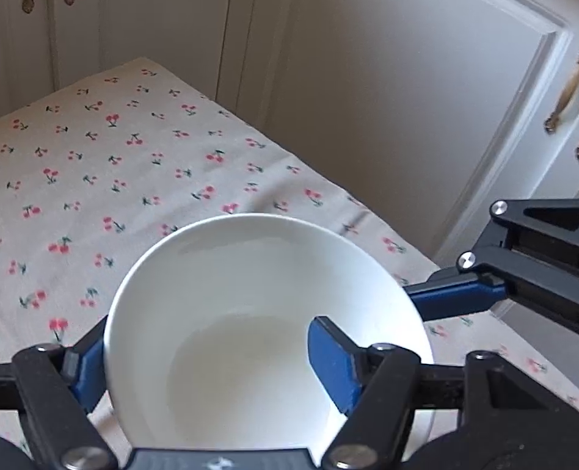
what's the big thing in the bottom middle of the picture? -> it's a smooth white cup or bowl with a round opening.
What's the distance to the point at (128,175) from the camera position? -> 13.6 in.
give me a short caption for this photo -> white cup at a robot gripper
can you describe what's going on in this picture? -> a plain white cup or bowl is seen up close, with black gripper parts with dark blue pads around it. behind it is a surface covered in a pale cloth with a small red cherry-like print. pale grey-white panels, like cabinet or door fronts, fill the background.
Could you figure out which of the point at (537,168) and the white bowl at (256,320) is farther away? -> The point at (537,168).
Estimate the distance that separates the white bowl at (256,320) and the point at (514,381). -> 4.2 in.
